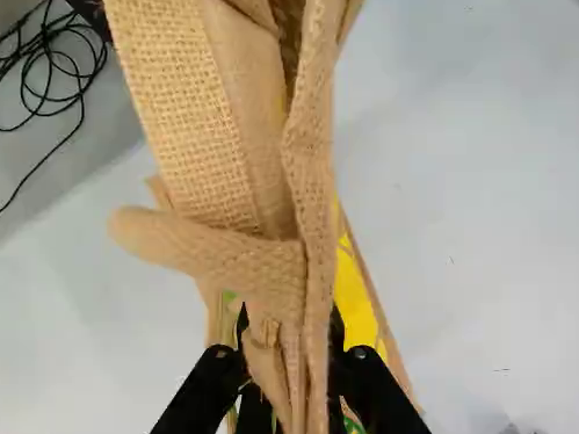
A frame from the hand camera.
The picture puts the spot at pixel column 69, row 353 at a depth of 663 millimetres.
The spot at pixel column 72, row 410 sits 643 millimetres from the camera.
When the spot at pixel column 555, row 268 and the spot at pixel column 188, row 433 are compared by distance to the camera, the closer is the spot at pixel column 188, row 433.
Straight-line distance, the spot at pixel column 388, row 87 to the spot at pixel column 413, row 111: 83 millimetres.
